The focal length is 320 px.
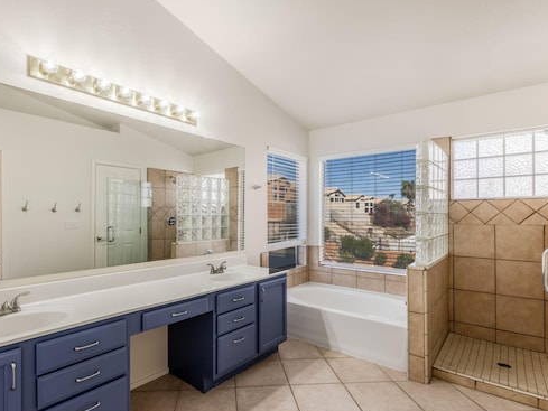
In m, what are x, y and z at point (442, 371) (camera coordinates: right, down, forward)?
(1.33, 1.32, 2.55)

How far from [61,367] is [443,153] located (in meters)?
3.40

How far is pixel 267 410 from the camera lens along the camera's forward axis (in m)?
2.07

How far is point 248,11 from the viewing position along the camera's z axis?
7.84 ft

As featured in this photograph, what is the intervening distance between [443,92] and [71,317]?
3503 millimetres

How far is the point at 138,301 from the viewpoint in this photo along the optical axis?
1.83 metres

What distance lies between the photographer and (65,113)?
1.95 m

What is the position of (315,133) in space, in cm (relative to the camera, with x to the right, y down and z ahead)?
(53, -93, 422)

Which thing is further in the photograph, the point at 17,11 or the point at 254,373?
the point at 254,373

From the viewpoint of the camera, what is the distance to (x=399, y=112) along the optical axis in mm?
3592

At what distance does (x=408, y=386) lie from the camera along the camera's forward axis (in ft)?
7.94

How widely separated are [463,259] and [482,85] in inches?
64.3

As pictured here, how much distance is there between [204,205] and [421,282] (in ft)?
6.34

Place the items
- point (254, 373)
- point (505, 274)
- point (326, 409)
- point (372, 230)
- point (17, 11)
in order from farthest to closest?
1. point (372, 230)
2. point (505, 274)
3. point (254, 373)
4. point (326, 409)
5. point (17, 11)

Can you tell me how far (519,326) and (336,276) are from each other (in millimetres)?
1765

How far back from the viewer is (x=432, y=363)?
8.49 feet

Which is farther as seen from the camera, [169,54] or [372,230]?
[372,230]

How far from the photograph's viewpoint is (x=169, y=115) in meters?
2.57

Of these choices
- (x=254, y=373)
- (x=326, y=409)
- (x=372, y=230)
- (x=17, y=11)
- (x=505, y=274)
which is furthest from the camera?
(x=372, y=230)

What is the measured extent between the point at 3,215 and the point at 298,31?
7.76 feet

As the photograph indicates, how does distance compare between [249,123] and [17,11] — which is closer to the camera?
[17,11]

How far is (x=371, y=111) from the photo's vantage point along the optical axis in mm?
3628

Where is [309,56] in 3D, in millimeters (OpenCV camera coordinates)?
(304, -1292, 2850)
